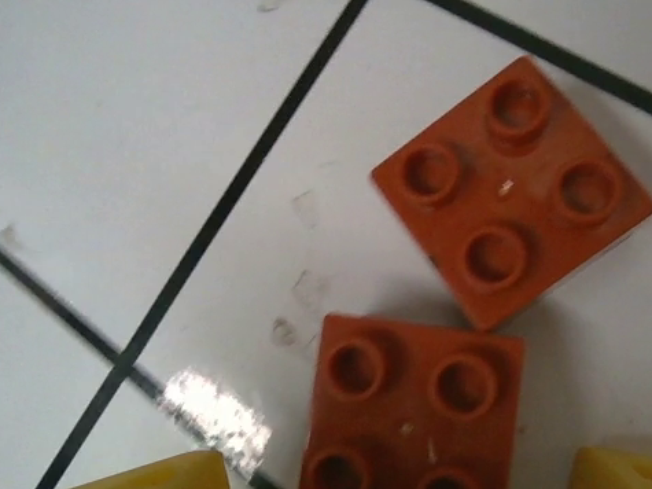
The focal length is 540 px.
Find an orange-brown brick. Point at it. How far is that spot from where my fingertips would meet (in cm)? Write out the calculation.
Where the fingertips would meet: at (400, 478), depth ≈ 9.3 cm
Orange-brown brick: at (512, 192), depth ≈ 8.3 cm
Forward = object depth - fingertip depth = 8.3 - 9.3 = -1.0 cm
Right of the fingertips ≈ 1.7 cm
Down from the fingertips ≈ -4.7 cm
Total distance = √(forward² + right² + down²) = √((-1.0)² + 1.7² + (-4.7)²) = 5.1 cm
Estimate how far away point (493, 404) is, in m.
0.080
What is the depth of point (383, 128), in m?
0.108
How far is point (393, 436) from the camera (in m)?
0.082
